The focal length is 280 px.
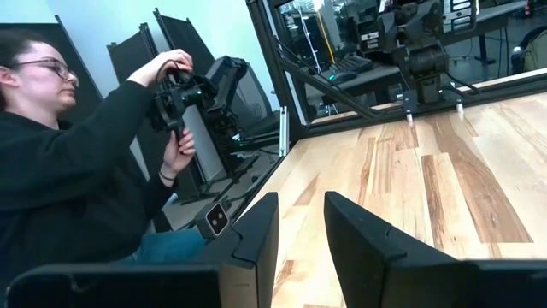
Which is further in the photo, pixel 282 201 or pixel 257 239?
pixel 282 201

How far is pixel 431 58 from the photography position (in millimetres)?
601

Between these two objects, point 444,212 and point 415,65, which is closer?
point 444,212

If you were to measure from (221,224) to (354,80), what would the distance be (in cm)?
79.4

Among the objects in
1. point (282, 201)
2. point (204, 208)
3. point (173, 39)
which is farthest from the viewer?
point (173, 39)

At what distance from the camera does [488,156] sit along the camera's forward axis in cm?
43.5

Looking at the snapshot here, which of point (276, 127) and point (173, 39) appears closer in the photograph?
point (276, 127)

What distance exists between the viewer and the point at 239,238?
0.07 meters

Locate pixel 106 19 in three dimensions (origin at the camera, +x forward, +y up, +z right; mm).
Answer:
(2535, 1267, -1571)

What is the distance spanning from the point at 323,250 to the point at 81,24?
2.94 meters

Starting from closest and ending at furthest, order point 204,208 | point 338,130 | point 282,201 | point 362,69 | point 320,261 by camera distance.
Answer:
point 320,261 < point 204,208 < point 282,201 < point 338,130 < point 362,69

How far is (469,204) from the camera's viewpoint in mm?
356

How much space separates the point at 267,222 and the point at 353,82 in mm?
1041

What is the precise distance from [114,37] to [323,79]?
2627 millimetres

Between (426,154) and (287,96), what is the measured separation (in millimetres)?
412

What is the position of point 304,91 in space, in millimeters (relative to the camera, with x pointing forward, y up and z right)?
(823, 193, 79)

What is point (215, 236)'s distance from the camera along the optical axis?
461mm

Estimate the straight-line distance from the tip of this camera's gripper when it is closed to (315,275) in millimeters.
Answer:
257

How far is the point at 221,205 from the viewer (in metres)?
0.48

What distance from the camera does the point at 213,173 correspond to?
137.14 inches

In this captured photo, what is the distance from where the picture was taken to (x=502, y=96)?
23.40 inches

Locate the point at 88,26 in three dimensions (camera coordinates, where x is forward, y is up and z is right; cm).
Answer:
(241.7, 114.8, -165.5)

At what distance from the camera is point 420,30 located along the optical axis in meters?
0.45

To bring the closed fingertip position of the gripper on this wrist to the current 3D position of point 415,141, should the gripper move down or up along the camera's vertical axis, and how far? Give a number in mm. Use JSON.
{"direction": "up", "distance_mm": 51}

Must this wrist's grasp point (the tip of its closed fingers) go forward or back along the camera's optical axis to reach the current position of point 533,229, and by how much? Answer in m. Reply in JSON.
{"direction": "forward", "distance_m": 0.182}

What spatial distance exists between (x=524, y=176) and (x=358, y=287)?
0.42 meters

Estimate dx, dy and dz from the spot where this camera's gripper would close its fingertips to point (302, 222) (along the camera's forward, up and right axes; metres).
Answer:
(0.328, -0.083, 0.029)
